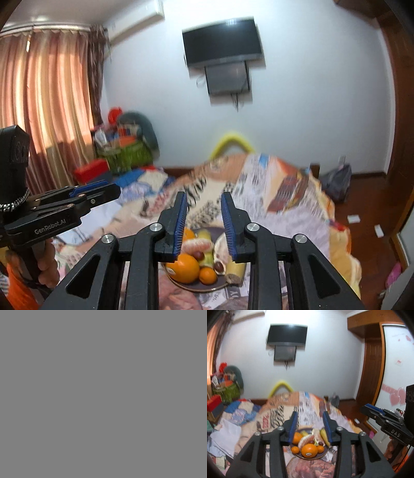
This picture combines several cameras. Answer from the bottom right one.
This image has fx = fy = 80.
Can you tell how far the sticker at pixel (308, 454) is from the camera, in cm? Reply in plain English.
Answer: Measured from the camera, the sticker at pixel (308, 454) is 23.4 centimeters away.
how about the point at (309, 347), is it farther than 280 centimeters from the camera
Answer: Nope.
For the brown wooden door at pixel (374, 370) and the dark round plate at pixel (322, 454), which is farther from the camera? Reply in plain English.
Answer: Between the brown wooden door at pixel (374, 370) and the dark round plate at pixel (322, 454), the one lying at greater depth is the brown wooden door.
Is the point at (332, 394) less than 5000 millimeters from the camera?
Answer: Yep.
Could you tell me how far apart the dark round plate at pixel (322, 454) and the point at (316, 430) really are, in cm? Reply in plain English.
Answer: The direct distance between the dark round plate at pixel (322, 454) and the point at (316, 430) works out to 14.8 centimeters.
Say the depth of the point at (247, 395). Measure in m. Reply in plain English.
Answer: Relative to the camera, the point at (247, 395) sits at a depth of 1.318 meters.
